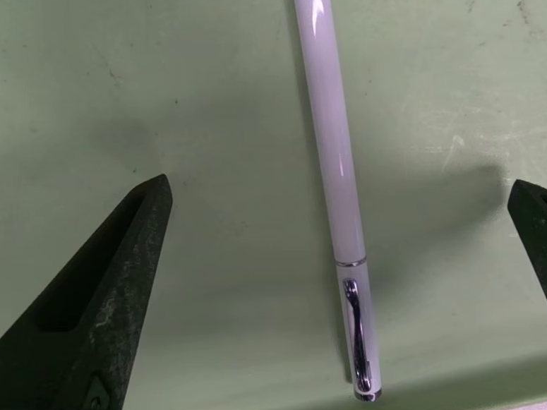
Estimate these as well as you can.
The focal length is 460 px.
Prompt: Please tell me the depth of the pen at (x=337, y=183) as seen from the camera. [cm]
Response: 12.4 centimeters.

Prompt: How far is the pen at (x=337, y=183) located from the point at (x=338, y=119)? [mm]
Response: 17 millimeters.

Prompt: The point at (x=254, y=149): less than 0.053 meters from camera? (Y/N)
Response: N.

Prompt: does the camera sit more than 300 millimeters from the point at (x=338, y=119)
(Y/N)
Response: N.

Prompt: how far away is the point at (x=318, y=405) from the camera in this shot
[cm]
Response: 15.0 centimeters.

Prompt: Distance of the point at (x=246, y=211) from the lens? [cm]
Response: 13.3 centimeters.

